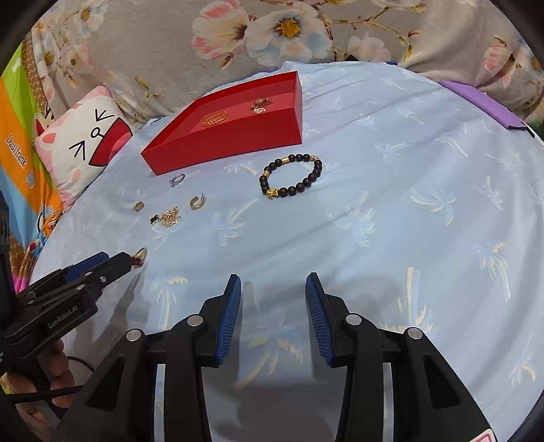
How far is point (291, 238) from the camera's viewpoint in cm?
15.6

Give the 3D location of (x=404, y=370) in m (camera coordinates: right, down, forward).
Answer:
(0.048, 0.052, 0.052)

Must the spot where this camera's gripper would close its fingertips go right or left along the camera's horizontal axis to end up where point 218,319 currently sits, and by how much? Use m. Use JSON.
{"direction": "left", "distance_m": 0.025}

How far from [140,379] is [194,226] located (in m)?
0.16

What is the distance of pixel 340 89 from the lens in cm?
32.4

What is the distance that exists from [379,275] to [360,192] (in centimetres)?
7.6

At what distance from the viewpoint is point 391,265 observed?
0.12 metres

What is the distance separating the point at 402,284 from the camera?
110mm

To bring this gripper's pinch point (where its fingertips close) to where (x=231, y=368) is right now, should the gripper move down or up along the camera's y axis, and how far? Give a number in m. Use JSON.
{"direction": "down", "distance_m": 0.048}

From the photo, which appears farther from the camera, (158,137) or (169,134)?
(169,134)

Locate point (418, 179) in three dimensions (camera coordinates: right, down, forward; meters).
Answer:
(0.133, -0.045, 0.157)

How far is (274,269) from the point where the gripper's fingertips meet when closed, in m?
0.02

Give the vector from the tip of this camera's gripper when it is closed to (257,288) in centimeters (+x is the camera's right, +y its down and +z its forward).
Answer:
(-1.2, 0.3, 0.8)

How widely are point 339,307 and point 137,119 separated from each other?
0.86m

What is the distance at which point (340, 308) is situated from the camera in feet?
0.29

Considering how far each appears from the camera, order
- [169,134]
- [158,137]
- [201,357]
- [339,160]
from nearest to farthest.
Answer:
[201,357] → [339,160] → [158,137] → [169,134]

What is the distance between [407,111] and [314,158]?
8.08 inches

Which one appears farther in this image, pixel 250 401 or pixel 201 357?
pixel 250 401

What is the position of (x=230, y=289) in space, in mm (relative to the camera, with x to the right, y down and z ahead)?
(-23, 32, 107)

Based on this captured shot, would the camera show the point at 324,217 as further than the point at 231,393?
Yes

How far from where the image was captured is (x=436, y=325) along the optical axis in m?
0.09

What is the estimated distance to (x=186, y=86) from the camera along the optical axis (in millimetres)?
509

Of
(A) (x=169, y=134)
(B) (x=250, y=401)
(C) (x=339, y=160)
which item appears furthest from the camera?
(A) (x=169, y=134)

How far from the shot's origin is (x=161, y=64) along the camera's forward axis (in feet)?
1.37

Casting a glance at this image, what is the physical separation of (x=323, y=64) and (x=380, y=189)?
1.620 feet

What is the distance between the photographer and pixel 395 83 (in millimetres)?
315
